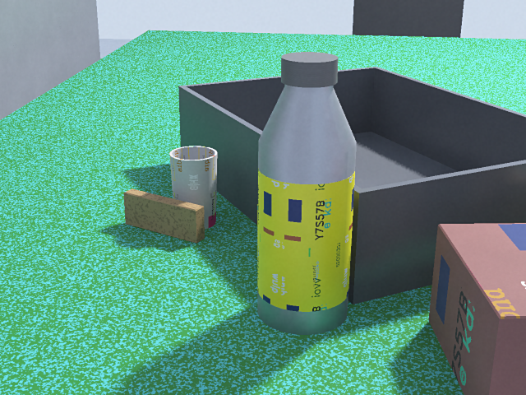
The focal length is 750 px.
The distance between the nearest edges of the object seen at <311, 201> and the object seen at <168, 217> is 9.1 cm.
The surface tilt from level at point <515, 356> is 90°.
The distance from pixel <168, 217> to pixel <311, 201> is 17.7 cm.
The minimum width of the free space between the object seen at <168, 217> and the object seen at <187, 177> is 0.5 cm.
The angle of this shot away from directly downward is 69°.
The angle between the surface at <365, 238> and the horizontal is 90°.
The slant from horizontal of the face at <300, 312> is 89°.
